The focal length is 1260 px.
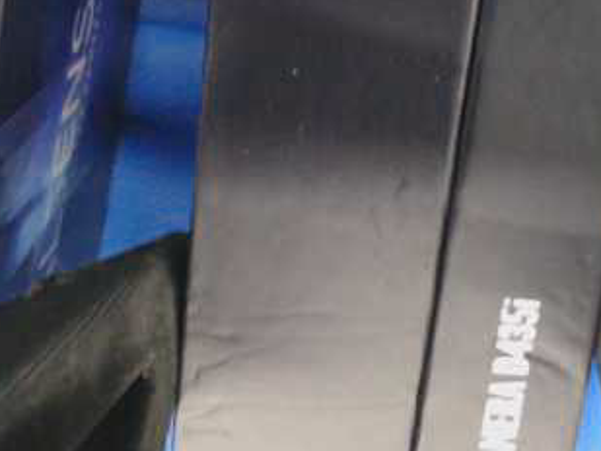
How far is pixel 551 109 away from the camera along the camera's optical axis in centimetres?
13.5

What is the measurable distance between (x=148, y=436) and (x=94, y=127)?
0.090m

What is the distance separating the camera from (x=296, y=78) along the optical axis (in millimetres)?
133

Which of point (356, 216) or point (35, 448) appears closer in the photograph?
point (35, 448)

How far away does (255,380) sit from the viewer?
5.79 inches

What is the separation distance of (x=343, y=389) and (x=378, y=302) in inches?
0.47

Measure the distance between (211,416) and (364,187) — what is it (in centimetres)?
3.4

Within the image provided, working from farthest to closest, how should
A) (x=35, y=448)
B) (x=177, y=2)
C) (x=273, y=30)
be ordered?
1. (x=177, y=2)
2. (x=273, y=30)
3. (x=35, y=448)

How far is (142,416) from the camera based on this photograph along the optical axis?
14.0 cm

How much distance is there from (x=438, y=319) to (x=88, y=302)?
0.041 m

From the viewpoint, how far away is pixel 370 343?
0.475 ft

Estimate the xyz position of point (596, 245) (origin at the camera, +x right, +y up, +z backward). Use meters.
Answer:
(0.033, -0.002, -0.141)

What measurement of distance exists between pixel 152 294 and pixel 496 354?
0.040m

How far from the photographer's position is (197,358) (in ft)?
0.481

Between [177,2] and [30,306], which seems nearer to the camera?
[30,306]

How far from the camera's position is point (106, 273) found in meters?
0.137

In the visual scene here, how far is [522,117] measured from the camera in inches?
5.33

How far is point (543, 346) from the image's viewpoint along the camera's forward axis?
14.7 centimetres

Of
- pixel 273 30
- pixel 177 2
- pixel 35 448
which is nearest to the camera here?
pixel 35 448

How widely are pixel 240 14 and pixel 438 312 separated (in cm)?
4.1

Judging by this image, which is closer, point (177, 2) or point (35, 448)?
point (35, 448)

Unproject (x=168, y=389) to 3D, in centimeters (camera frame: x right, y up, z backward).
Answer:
(-1.5, -1.9, -15.0)

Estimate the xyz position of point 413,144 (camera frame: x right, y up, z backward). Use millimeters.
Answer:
(12, 9, -136)
